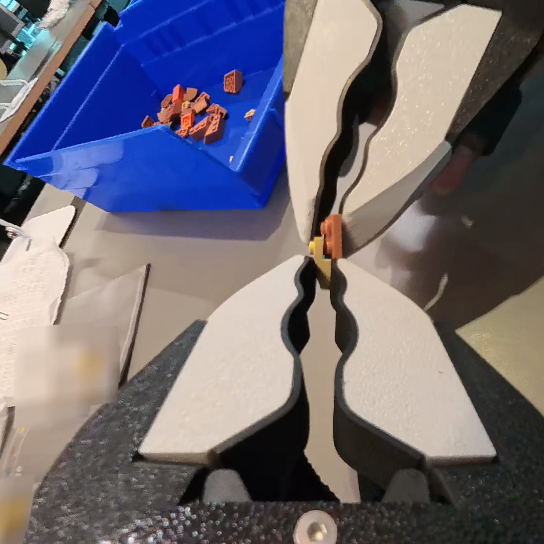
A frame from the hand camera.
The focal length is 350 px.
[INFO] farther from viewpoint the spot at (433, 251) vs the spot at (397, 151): the spot at (433, 251)
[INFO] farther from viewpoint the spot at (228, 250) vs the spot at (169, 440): the spot at (228, 250)
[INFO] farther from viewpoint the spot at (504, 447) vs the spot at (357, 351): the spot at (357, 351)
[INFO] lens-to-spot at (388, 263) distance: 20.9 centimetres
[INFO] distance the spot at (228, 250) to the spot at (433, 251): 17.0 centimetres
